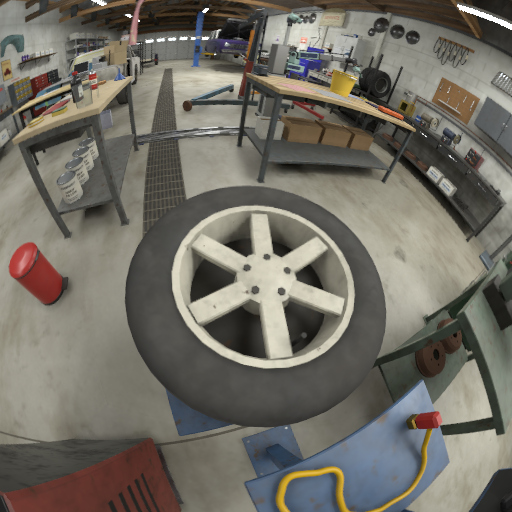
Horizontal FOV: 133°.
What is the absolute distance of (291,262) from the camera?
491 mm

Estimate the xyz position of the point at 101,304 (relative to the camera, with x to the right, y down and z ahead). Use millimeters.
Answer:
(-926, 291, 1071)

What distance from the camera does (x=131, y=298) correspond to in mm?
352

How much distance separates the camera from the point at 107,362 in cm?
89.1

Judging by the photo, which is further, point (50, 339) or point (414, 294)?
point (414, 294)

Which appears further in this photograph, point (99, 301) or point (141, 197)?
point (141, 197)

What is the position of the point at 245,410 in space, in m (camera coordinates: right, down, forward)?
(-0.016, 0.234, 0.277)

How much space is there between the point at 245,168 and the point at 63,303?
1969mm

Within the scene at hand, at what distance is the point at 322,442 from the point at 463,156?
461.0 centimetres

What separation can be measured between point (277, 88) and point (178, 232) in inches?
57.95

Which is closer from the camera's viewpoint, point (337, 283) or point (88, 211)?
point (337, 283)

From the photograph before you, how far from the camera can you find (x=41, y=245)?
3.885ft

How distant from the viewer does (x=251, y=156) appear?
89.55 inches

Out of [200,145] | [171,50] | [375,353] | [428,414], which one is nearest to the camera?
[428,414]

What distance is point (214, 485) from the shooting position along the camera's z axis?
24.51 inches

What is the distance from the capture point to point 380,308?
0.420m

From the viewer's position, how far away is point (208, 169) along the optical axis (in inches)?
78.71

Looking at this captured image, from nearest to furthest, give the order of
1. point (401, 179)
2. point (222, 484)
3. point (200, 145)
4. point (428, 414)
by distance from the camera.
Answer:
point (428, 414) < point (222, 484) < point (200, 145) < point (401, 179)

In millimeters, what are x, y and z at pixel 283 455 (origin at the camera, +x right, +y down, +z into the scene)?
(110, 800, 620)

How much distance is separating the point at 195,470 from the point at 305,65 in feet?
28.376

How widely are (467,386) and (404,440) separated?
1951 mm

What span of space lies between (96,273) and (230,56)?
18685mm

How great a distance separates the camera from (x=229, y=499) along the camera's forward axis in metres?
0.580
